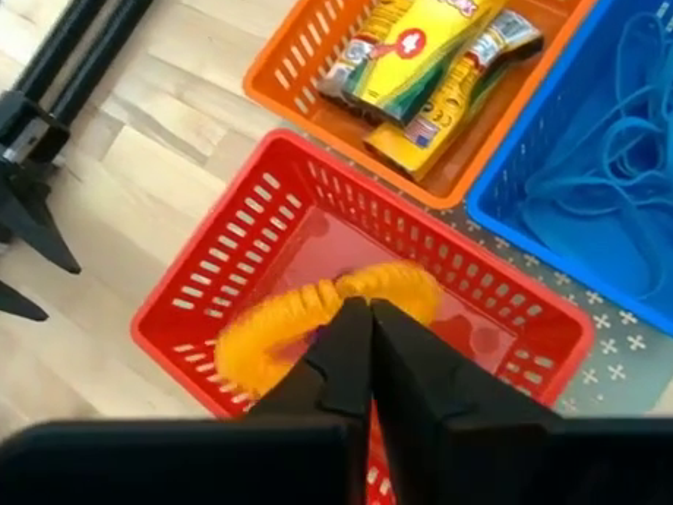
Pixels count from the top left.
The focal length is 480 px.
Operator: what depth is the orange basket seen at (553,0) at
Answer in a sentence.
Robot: Seen from the camera, the orange basket seen at (553,0) lies at a depth of 0.244 m.
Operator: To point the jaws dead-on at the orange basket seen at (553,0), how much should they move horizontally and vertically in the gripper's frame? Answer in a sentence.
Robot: Centering the claw on the orange basket seen at (553,0) means moving it 0.106 m right and 0.086 m up.
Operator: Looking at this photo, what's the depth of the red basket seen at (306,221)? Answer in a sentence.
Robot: Seen from the camera, the red basket seen at (306,221) lies at a depth of 0.254 m.
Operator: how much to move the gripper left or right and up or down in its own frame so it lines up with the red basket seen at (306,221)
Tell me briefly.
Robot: Shift 0.022 m left and 0.024 m down.
